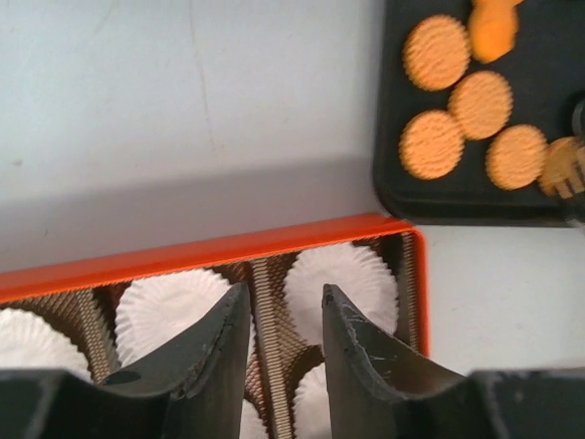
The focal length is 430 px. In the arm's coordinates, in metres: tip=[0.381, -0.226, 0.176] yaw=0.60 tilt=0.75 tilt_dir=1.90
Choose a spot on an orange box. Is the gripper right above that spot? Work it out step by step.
Orange box: at (100, 271)
Where the gripper would land: (238, 237)
Gap right in the image ≈ -0.082 m
Gap up in the image ≈ -0.014 m
Image right, in the arm's axes = (cos(yaw), sin(yaw)) = (cos(0.60), sin(0.60)) = (0.825, 0.565)
Image up, in the arm's axes = (-sin(yaw), cos(yaw)) = (-0.565, 0.825)
Move = gap right · image right + gap up · image up = -0.082 · (0.825, 0.565) + (-0.014) · (-0.565, 0.825) = (-0.060, -0.058) m
Target = tip + move = (0.381, -0.226) + (-0.060, -0.058) = (0.321, -0.284) m
Distance to move = √((-0.060)² + (-0.058)²) = 0.083 m
Lined up (within 0.02 m)? 0.083 ≥ 0.02, so no
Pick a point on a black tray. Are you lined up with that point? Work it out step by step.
Black tray: at (564, 59)
Where the gripper would land: (238, 237)
Gap right in the image ≈ 0.264 m
Gap up in the image ≈ 0.128 m
Image right, in the arm's axes = (cos(yaw), sin(yaw)) = (cos(0.60), sin(0.60)) = (0.825, 0.565)
Image up, in the arm's axes = (-sin(yaw), cos(yaw)) = (-0.565, 0.825)
Move = gap right · image right + gap up · image up = 0.264 · (0.825, 0.565) + 0.128 · (-0.565, 0.825) = (0.145, 0.255) m
Target = tip + move = (0.381, -0.226) + (0.145, 0.255) = (0.526, 0.029) m
Distance to move = √(0.145² + 0.255²) = 0.293 m
Lined up (within 0.02 m)? 0.293 ≥ 0.02, so no
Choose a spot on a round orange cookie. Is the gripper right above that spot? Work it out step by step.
Round orange cookie: at (430, 140)
Where the gripper would land: (238, 237)
Gap right in the image ≈ 0.144 m
Gap up in the image ≈ 0.064 m
Image right, in the arm's axes = (cos(yaw), sin(yaw)) = (cos(0.60), sin(0.60)) = (0.825, 0.565)
Image up, in the arm's axes = (-sin(yaw), cos(yaw)) = (-0.565, 0.825)
Move = gap right · image right + gap up · image up = 0.144 · (0.825, 0.565) + 0.064 · (-0.565, 0.825) = (0.083, 0.134) m
Target = tip + move = (0.381, -0.226) + (0.083, 0.134) = (0.464, -0.092) m
Distance to move = √(0.083² + 0.134²) = 0.158 m
Lined up (within 0.02 m)? 0.158 ≥ 0.02, so no
